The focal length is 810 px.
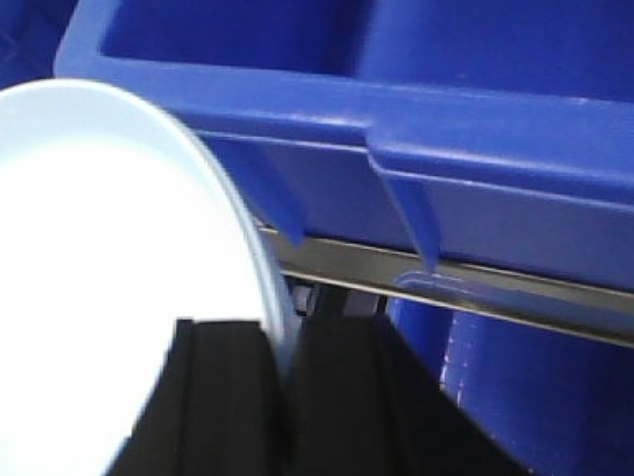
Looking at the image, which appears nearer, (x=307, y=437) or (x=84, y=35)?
(x=307, y=437)

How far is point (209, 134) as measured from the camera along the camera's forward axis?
10.58 inches

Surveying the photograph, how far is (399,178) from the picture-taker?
0.250 meters

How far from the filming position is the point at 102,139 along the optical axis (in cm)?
17.6

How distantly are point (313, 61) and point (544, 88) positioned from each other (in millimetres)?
122

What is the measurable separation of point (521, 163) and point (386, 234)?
6.26 inches

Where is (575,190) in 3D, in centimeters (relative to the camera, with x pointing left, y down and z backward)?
(-6.9, -1.3, -22.2)

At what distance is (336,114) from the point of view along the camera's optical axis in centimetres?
24.3

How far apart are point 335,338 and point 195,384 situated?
2.0 centimetres

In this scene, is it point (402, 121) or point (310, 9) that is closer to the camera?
point (402, 121)

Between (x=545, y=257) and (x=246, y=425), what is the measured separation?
0.277 meters

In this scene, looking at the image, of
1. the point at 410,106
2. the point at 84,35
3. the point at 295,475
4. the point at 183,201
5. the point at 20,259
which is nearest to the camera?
the point at 295,475

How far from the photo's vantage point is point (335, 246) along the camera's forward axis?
0.404 metres

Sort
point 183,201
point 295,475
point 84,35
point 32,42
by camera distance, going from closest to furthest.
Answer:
point 295,475 < point 183,201 < point 84,35 < point 32,42

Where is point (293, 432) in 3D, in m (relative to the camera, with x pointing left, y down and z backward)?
(0.003, 0.022, -0.094)

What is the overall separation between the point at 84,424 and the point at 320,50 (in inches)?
12.32

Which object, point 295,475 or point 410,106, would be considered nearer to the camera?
point 295,475

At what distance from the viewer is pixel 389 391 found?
3.85 inches

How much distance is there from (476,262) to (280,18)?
153 millimetres

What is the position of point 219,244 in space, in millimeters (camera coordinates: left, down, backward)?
(19, 1, -156)

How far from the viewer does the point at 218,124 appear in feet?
0.860

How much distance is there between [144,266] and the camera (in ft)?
0.549

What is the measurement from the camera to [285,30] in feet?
1.336
